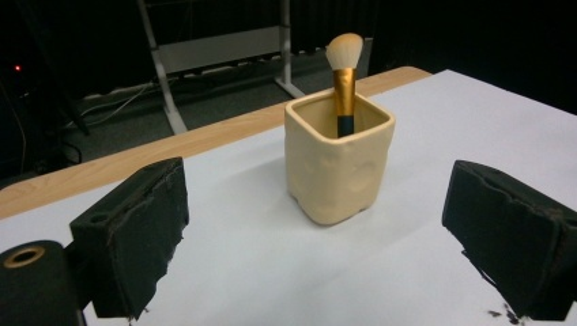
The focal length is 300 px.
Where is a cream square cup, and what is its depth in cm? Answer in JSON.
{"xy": [335, 166], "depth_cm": 25.1}
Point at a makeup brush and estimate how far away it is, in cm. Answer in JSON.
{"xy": [344, 46], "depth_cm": 28.1}
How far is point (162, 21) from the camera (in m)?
1.747
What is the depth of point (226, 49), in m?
1.687
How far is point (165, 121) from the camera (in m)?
1.695
